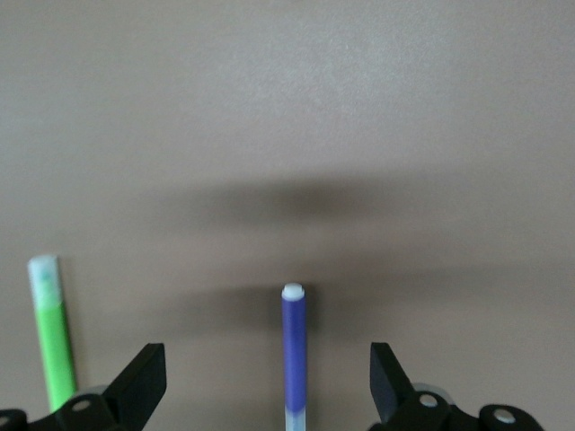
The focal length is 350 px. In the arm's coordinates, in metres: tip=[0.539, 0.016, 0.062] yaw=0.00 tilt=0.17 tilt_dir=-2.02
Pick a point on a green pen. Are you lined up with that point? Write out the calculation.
Green pen: at (58, 374)
Going straight down, the gripper lands at: (283, 285)
Gap right in the image: about -0.171 m
Gap up in the image: about -0.073 m
Image right, in the arm's axes = (cos(yaw), sin(yaw)) = (cos(0.00), sin(0.00)) = (1.000, 0.000)
Image up, in the arm's axes = (-sin(yaw), cos(yaw)) = (0.000, 1.000)
Move = gap right * image right + gap up * image up = -0.171 * (1.000, 0.000) + (-0.073) * (0.000, 1.000) = (-0.171, -0.073) m
Target = tip + move = (0.539, 0.016) + (-0.171, -0.073) = (0.368, -0.057) m
Length of the move = sqrt((-0.171)^2 + (-0.073)^2) = 0.186 m
Lined up (within 0.02 m)? 0.186 >= 0.02, so no
